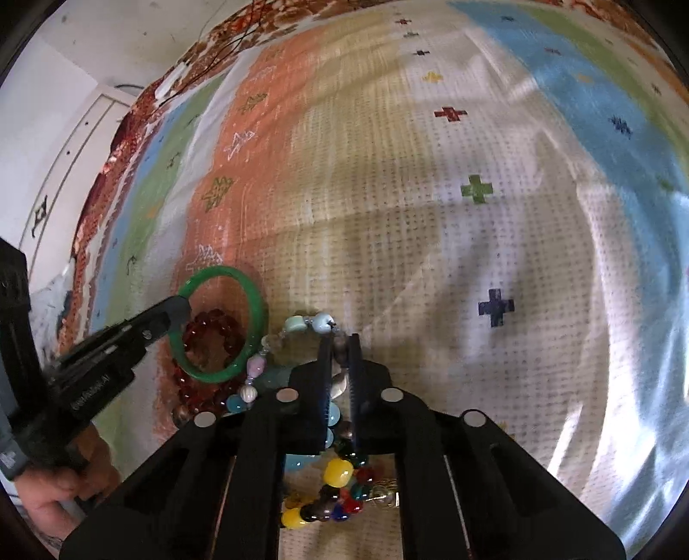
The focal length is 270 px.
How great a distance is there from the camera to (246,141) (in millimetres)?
211

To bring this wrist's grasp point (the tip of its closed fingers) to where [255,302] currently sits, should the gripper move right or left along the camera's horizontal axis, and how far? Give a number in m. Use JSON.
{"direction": "left", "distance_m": 0.051}

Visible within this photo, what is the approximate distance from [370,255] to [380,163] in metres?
0.06

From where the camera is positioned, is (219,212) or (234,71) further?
(234,71)

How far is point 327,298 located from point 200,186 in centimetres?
19.1

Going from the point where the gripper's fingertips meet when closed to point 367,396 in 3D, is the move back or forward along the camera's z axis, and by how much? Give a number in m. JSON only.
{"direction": "back", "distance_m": 0.051}

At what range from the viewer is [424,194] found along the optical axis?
0.12 metres

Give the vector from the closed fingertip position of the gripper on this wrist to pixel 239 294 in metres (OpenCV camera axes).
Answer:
(-0.067, -0.029, 0.029)

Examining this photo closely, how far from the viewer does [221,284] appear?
0.548 ft

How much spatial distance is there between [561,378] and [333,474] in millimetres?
104

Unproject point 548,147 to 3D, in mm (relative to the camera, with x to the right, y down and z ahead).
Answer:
(114, -75, 99)

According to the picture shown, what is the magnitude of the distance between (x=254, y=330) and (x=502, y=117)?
0.19 meters

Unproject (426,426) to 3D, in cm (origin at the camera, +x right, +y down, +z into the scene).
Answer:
(2.3, 3.9, 6.2)

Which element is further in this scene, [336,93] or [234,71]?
[234,71]

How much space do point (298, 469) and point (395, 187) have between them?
15.6 centimetres

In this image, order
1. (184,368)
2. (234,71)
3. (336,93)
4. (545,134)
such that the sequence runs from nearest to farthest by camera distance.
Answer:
1. (545,134)
2. (184,368)
3. (336,93)
4. (234,71)

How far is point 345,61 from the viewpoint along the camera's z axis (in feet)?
0.65

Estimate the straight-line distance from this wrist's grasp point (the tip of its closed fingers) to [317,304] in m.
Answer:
0.03

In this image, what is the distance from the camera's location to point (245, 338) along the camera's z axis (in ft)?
0.48

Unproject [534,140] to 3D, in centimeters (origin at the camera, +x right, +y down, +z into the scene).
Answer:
(10.7, -8.0, 10.4)

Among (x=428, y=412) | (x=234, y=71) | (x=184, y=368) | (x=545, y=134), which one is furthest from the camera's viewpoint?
(x=234, y=71)

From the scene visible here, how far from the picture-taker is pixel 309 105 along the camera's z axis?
190 millimetres

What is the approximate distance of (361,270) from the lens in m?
0.13

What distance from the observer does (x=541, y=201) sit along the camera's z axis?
9.6 centimetres

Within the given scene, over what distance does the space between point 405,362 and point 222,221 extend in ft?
0.54

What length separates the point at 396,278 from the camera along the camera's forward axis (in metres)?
0.12
